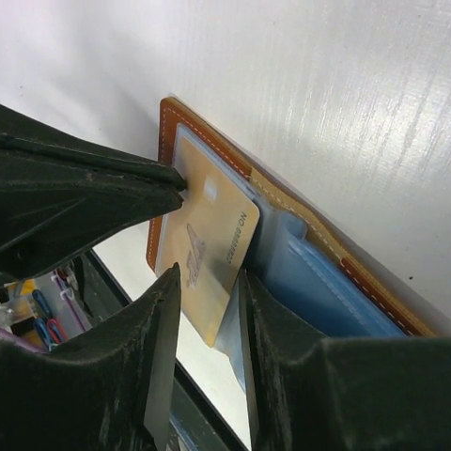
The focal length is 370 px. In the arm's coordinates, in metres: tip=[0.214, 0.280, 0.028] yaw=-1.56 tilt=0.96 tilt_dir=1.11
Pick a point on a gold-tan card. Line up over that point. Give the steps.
Gold-tan card: at (208, 234)
Where the gripper would land: (217, 272)
Gap right in the picture ≈ -0.008 m
Gap up in the picture ≈ 0.014 m
Picture right, in the arm's axes = (cos(yaw), sin(yaw)) = (cos(-1.56), sin(-1.56)) = (0.011, -1.000)
Picture up, in the arm's axes = (-sin(yaw), cos(yaw)) = (1.000, 0.011)
Move = gap right * picture right + gap up * picture up = -0.008 * (0.011, -1.000) + 0.014 * (1.000, 0.011) = (0.014, 0.008) m
Target = tip + move = (0.214, 0.280) + (0.014, 0.008) = (0.228, 0.288) m
Distance to move = sqrt(0.014^2 + 0.008^2) = 0.016 m
Already lined up (within 0.02 m)? 0.016 < 0.02, so yes
